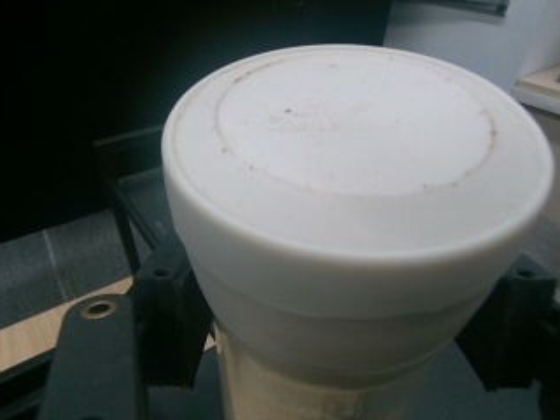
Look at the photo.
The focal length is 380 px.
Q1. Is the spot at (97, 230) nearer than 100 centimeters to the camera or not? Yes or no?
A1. no

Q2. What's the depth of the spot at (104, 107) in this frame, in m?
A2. 1.291 meters

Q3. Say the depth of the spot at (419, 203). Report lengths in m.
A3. 0.050 meters

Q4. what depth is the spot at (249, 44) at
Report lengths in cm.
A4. 140.8 centimeters

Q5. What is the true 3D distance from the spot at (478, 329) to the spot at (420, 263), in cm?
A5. 5.1 centimeters

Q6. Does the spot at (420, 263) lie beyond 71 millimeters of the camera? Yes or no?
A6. no

